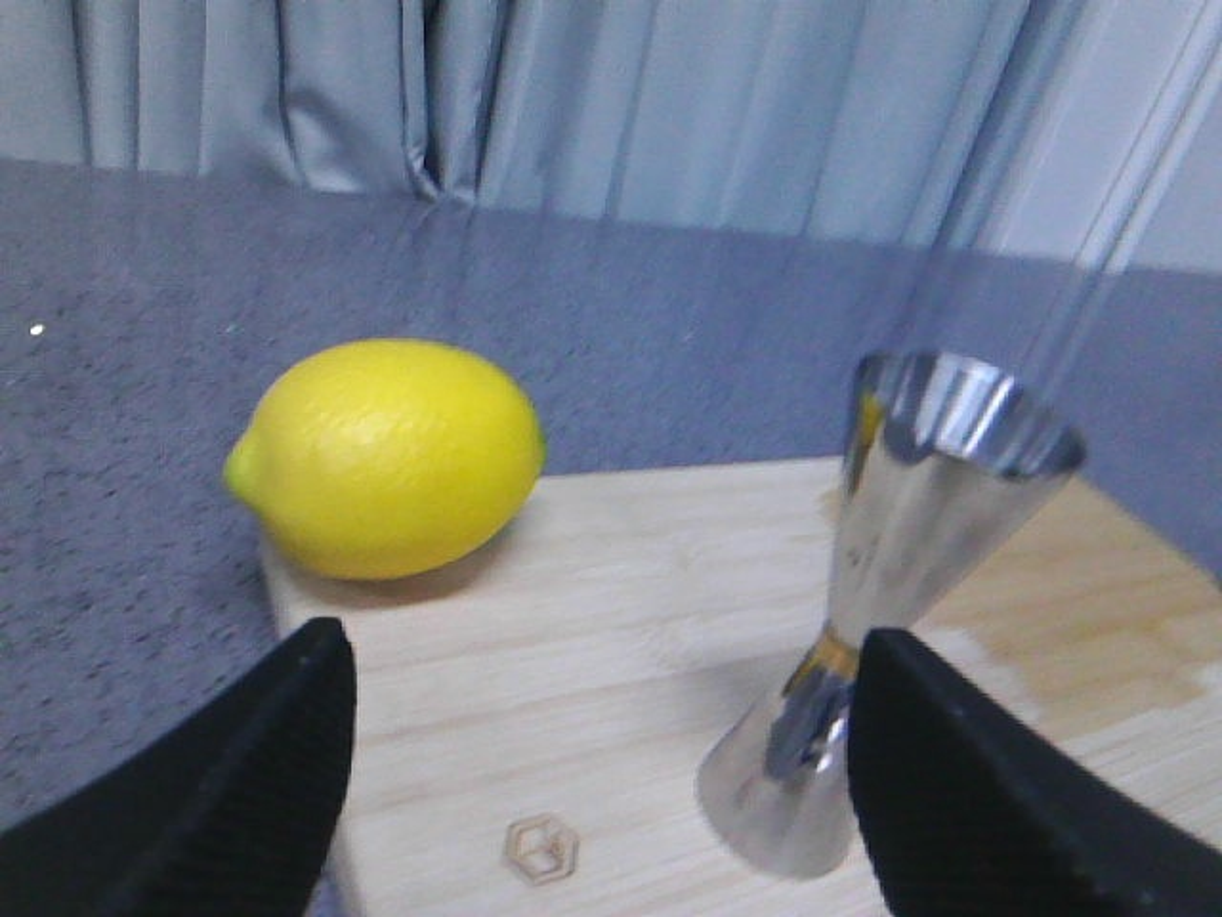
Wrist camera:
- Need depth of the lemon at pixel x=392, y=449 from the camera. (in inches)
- 10 in or so.
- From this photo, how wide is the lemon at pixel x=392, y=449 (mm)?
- That'd be about 78 mm.
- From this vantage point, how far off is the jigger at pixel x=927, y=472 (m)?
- The jigger at pixel x=927, y=472 sits about 0.18 m away.
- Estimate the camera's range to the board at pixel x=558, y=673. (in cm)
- The depth is 26 cm.
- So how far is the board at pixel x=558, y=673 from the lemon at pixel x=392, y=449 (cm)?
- I'd say 8 cm.
